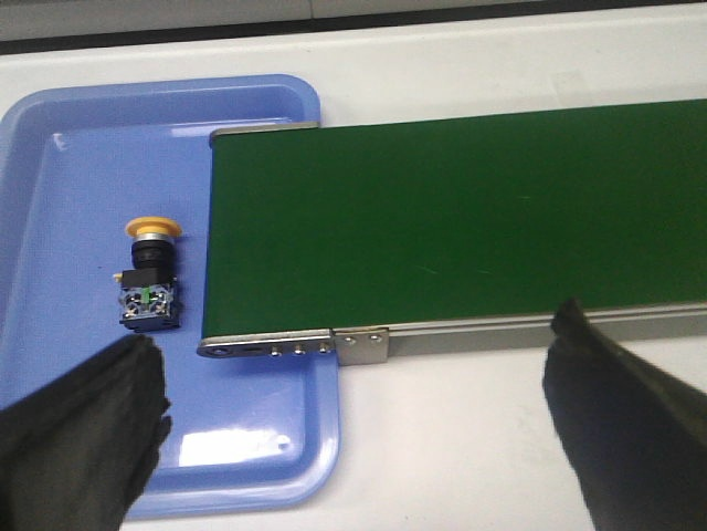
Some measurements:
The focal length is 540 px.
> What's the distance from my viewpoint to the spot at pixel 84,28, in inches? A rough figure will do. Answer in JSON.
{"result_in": 20}
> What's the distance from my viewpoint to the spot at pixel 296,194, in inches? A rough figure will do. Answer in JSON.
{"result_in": 14}
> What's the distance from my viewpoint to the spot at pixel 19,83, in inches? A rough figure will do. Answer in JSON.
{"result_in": 20}
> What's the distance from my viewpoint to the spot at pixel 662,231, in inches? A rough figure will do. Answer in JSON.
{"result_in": 13}
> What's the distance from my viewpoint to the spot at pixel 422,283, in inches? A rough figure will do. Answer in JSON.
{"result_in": 13}
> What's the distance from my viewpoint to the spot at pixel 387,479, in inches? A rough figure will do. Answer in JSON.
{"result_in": 13}
